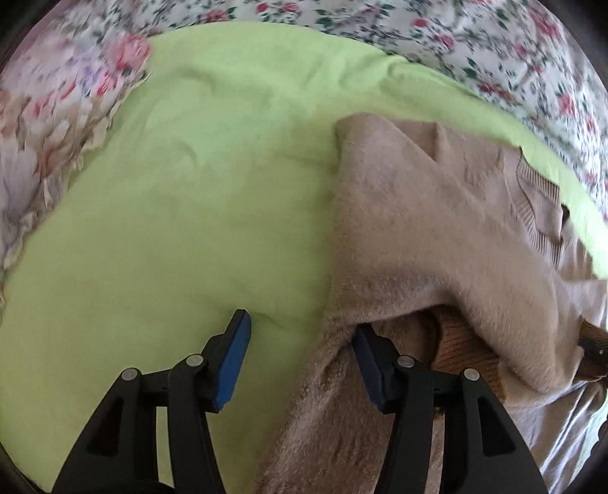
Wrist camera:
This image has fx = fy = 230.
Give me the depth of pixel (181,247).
12.3 centimeters or so.
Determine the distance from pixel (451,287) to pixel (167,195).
The distance is about 17.4 centimeters.
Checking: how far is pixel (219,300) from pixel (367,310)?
They're about 7.3 centimeters apart.
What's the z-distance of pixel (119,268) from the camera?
The depth is 11.5 centimeters.
